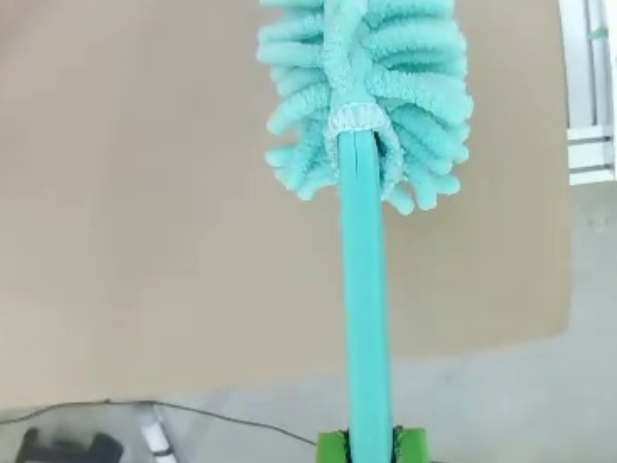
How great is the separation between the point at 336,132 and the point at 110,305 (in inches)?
15.57

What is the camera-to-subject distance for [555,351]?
4.924ft

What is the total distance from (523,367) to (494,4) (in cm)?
131.5

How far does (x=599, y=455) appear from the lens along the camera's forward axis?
1.623 m

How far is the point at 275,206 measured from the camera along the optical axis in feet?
1.508

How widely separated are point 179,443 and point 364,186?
67.30 inches

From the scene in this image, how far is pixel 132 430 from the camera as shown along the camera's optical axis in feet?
5.474

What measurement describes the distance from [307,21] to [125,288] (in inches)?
14.87

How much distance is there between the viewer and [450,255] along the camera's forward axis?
1.540 ft

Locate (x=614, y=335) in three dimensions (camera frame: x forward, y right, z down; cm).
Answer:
(147.4, 81.5, 26.6)

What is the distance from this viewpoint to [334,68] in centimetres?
15.2

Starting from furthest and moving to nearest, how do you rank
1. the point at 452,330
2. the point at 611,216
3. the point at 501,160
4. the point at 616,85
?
the point at 611,216 > the point at 616,85 > the point at 452,330 > the point at 501,160

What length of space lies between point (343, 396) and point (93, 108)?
4.293 feet

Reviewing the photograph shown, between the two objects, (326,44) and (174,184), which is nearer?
(326,44)

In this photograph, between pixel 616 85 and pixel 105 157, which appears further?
pixel 616 85

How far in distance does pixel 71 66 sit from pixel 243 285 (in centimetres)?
21.8

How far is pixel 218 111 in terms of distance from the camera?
43.5 centimetres

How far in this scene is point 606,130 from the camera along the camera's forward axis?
0.558 metres

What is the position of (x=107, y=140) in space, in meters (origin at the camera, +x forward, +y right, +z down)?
(0.445, -0.152, -0.071)

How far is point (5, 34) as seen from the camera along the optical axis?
16.33 inches

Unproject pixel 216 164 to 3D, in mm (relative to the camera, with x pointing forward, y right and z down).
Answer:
(450, -68, -50)

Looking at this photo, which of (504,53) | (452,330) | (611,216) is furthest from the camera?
(611,216)

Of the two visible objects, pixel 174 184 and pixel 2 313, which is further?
pixel 2 313
